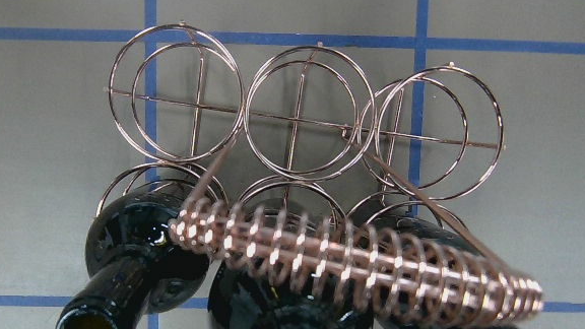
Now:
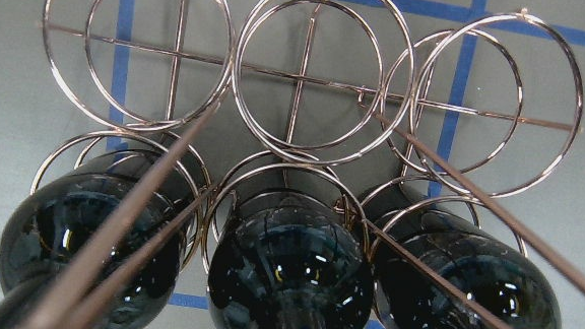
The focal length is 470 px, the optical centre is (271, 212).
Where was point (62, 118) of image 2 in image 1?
[109, 165]
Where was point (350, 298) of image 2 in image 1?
moved
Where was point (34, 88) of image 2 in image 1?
[85, 145]
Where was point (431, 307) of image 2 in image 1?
moved
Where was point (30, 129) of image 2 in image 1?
[85, 177]
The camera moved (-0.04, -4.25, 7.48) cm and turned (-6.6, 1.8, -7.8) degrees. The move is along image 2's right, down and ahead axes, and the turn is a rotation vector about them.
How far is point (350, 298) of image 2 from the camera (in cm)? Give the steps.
Same point in image 1: it moved, so can't triangulate
Depth: about 17.2 cm
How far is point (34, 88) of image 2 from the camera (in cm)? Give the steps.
Same point in image 1: (85, 145)
Lens distortion: small
Without the rotation = (85, 145) rotated by (6.6, -1.8, 7.8) degrees = (78, 61)
Disparity in x = 78 - 34 = 44 px
Pixels from centre = 78 - 271 = -193 px
Depth = (focal length * move right - pixels from centre * move ahead) / disparity = (470 * (-0.04) - (-193) * 7.48) / 44 = (-18.8 - (-1443.64)) / 44 = 1424.84 / 44 = 32.4 cm
